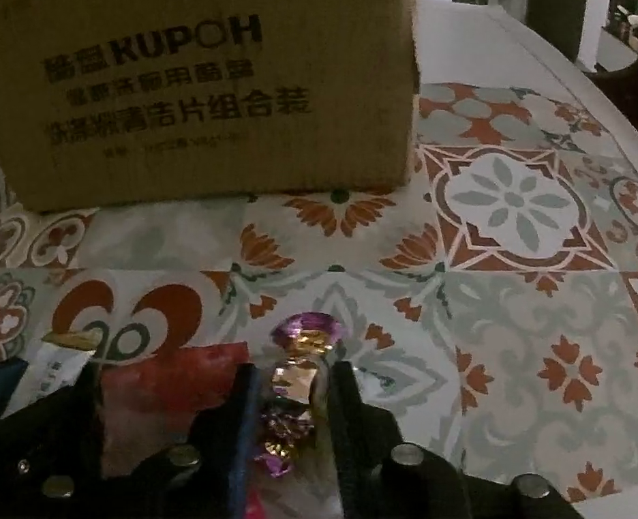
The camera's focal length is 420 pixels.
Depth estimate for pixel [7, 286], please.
I'd say 18.3 cm.
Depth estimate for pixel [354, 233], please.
I'd say 18.9 cm.
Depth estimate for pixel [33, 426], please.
I'd say 9.2 cm.
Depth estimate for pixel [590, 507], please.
I'd say 9.9 cm.
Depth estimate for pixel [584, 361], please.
I'd say 13.6 cm.
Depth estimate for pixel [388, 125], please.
I'd say 17.6 cm.
